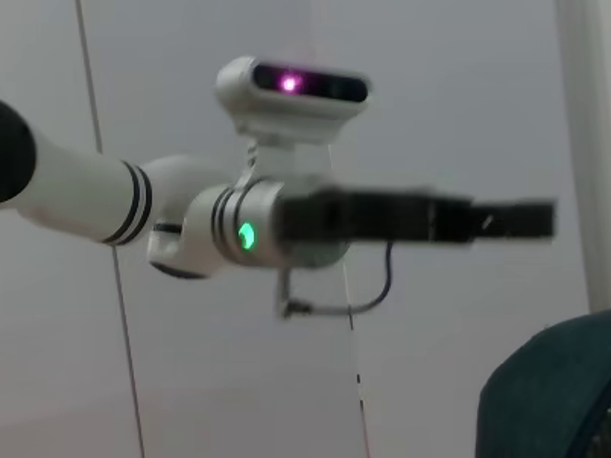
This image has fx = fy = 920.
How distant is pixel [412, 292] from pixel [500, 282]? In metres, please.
0.15 m
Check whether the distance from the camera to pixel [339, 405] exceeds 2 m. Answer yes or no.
No
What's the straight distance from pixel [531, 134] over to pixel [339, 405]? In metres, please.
0.62 m
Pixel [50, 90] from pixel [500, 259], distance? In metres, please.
0.80 m
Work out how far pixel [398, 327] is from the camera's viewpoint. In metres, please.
1.61 m
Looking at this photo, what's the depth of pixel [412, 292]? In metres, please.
1.59 m
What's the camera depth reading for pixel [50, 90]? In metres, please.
1.54 m
